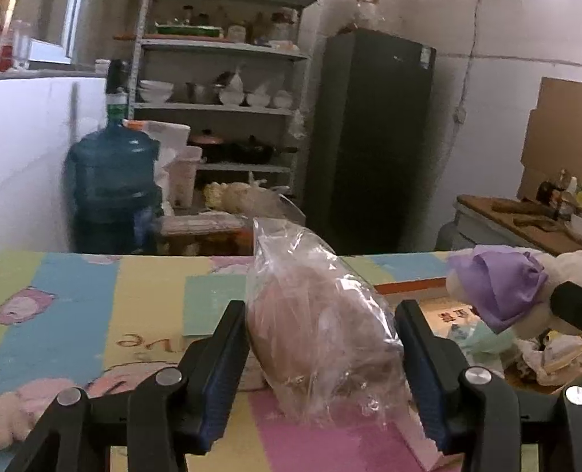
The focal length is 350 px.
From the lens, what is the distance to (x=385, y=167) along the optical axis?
2.05 meters

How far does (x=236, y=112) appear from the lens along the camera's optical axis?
2095mm

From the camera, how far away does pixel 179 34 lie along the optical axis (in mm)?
1634

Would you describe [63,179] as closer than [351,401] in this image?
No

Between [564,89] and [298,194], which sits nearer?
[564,89]

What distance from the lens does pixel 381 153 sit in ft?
6.59

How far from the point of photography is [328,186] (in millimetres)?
2060

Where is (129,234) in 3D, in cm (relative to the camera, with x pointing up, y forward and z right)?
(-0.2, 95.8, -47.6)

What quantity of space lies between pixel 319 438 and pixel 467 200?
1.24m

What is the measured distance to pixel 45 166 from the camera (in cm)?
67.4

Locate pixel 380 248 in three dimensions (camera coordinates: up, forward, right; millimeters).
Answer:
(-87, 2300, 597)

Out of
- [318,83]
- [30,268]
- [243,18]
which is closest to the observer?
[30,268]

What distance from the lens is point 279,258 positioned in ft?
0.36

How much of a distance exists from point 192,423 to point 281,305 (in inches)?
1.65

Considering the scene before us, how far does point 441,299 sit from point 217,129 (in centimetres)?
195.1

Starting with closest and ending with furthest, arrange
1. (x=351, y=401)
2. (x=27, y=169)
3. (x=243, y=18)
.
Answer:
(x=351, y=401), (x=27, y=169), (x=243, y=18)

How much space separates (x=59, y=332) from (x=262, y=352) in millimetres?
320

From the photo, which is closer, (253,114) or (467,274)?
(467,274)

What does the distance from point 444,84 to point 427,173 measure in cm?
61.5

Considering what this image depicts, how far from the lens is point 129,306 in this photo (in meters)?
0.37

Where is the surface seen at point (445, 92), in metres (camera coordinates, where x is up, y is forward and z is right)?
(0.932, 1.998, 0.994)

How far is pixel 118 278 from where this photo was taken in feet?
1.36

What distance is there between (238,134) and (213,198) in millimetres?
827
